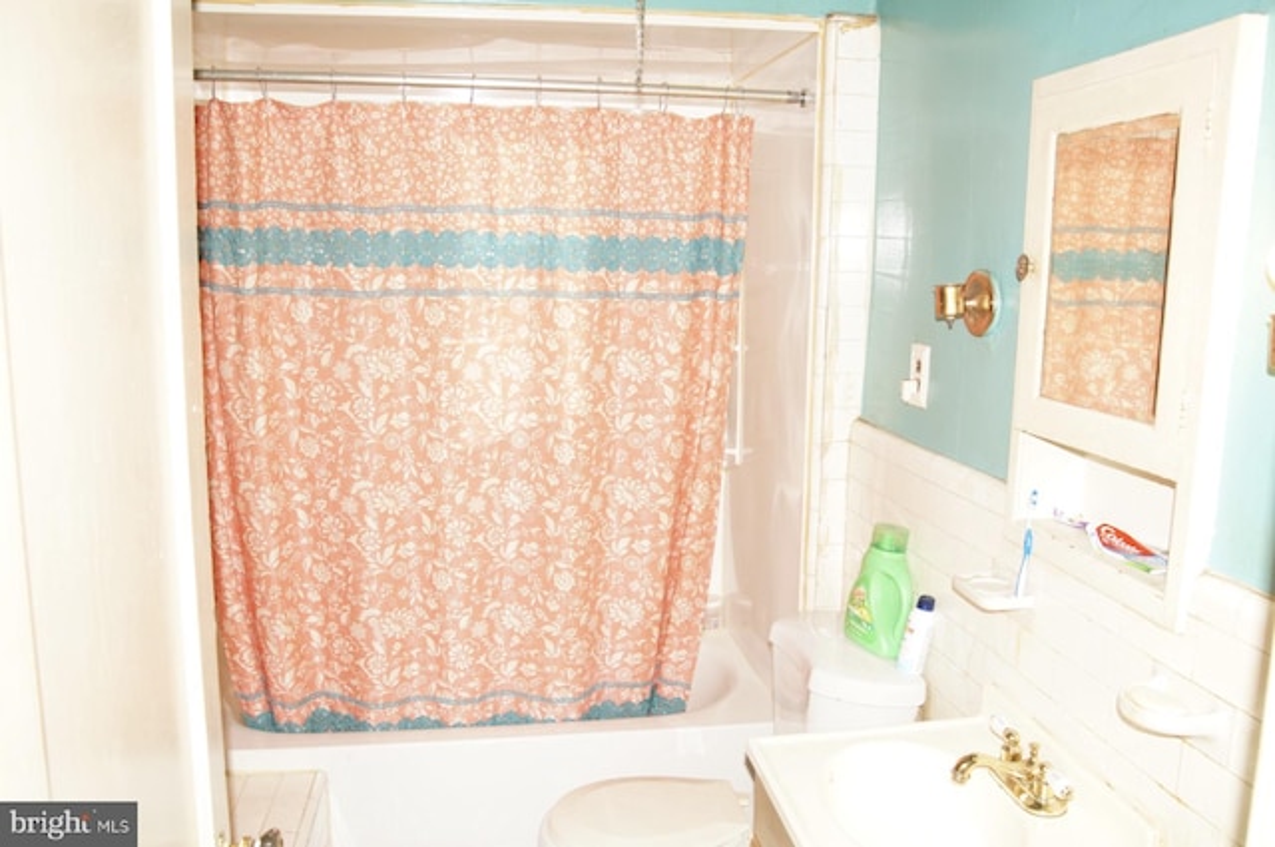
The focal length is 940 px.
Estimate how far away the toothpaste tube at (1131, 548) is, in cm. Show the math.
Edge pixels: (1086, 527), (1166, 569)
Actual size across the line of sight ≈ 14.1 cm
Size in pixels = √((1166 - 1086)² + (569 - 527)²) = 90 px
Depth = focal length · actual size / size in pixels = 940 · 14.1 / 90 = 147.3 cm
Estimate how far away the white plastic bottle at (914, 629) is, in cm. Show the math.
Edge pixels: (930, 594), (907, 674)
Actual size across the line of sight ≈ 17.6 cm
Size in pixels = √((930 - 907)² + (674 - 594)²) = 83 px
Depth = focal length · actual size / size in pixels = 940 · 17.6 / 83 = 199.3 cm
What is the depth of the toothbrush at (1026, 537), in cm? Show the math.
Edge pixels: (1034, 488), (1019, 600)
Actual size across the line of sight ≈ 20.0 cm
Size in pixels = √((1034 - 1019)² + (600 - 488)²) = 113 px
Depth = focal length · actual size / size in pixels = 940 · 20.0 / 113 = 166.4 cm
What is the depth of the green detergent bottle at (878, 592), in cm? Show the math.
Edge pixels: (901, 526), (866, 651)
Actual size across the line of sight ≈ 29.3 cm
Size in pixels = √((901 - 866)² + (651 - 526)²) = 130 px
Depth = focal length · actual size / size in pixels = 940 · 29.3 / 130 = 211.9 cm
